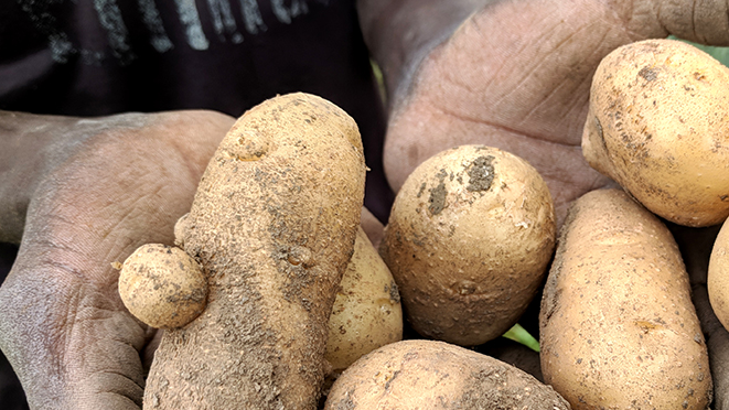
**how far the potato near 255,325 from the small potato knob near 162,286
Give it in m.**
0.027 metres

**Any idea how wide the small potato knob is? Give it in m.**
0.025 metres

